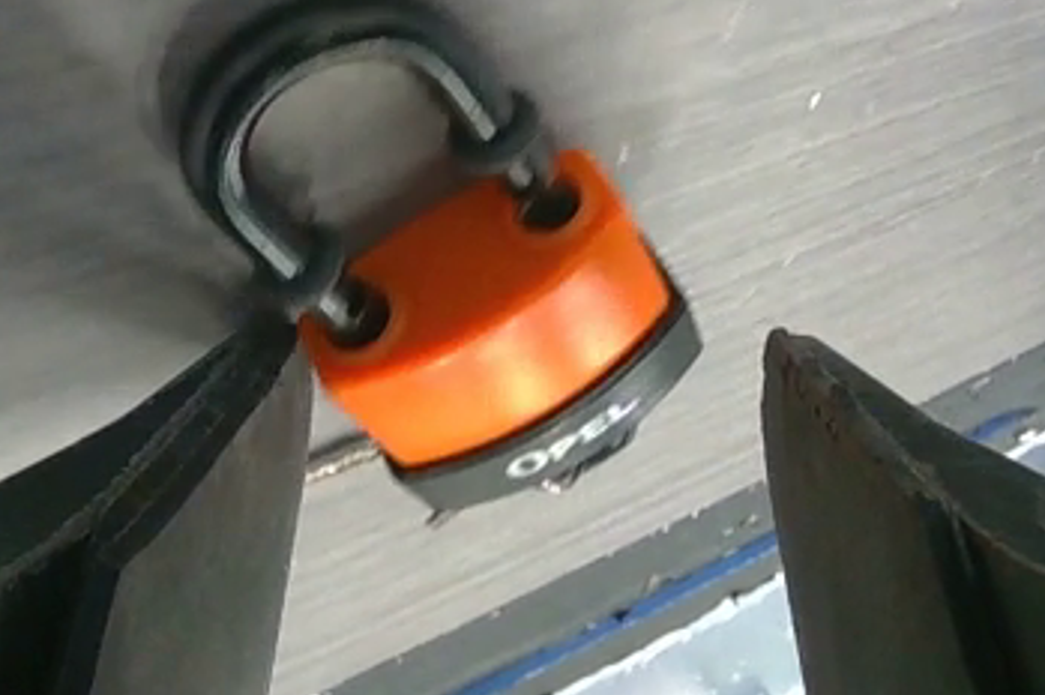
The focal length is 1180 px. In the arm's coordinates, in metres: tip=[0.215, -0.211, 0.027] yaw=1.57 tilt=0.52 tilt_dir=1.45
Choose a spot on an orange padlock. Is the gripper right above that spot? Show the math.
Orange padlock: at (501, 337)
Spot straight below the gripper: (536, 347)
Gap right in the image ≈ -0.006 m
Gap up in the image ≈ 0.012 m
Image right, in the arm's axes = (cos(yaw), sin(yaw)) = (cos(1.57), sin(1.57)) = (0.001, 1.000)
Image up, in the arm's axes = (-sin(yaw), cos(yaw)) = (-1.000, 0.001)
Move = gap right * image right + gap up * image up = -0.006 * (0.001, 1.000) + 0.012 * (-1.000, 0.001) = (-0.012, -0.006) m
Target = tip + move = (0.215, -0.211) + (-0.012, -0.006) = (0.203, -0.217) m
Distance to move = sqrt((-0.012)^2 + (-0.006)^2) = 0.013 m
Lined up (within 0.02 m)? 0.013 < 0.02, so yes
